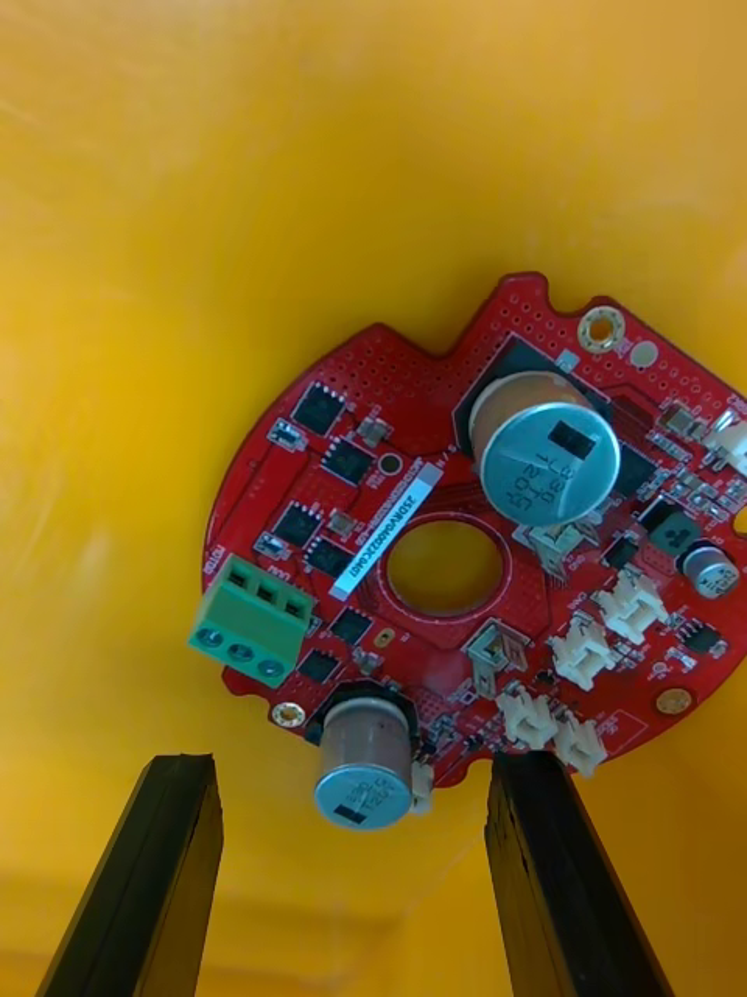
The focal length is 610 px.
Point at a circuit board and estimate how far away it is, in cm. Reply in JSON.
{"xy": [326, 489], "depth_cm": 9.2}
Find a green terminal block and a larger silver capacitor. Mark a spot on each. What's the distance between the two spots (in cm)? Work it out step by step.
Green terminal block: at (245, 617), depth ≈ 8.9 cm
Larger silver capacitor: at (533, 447), depth ≈ 7.2 cm
Gap in the image plane ≈ 4.4 cm
Depth gap = 8.9 - 7.2 = 1.7 cm
Total distance = √(gap in the image plane² + depth gap²) = √(4.4² + 1.7²) = 4.7 cm
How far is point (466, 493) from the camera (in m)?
0.091
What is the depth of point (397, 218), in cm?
7.7
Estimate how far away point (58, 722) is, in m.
0.119
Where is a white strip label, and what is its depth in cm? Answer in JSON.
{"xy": [427, 479], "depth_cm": 9.0}
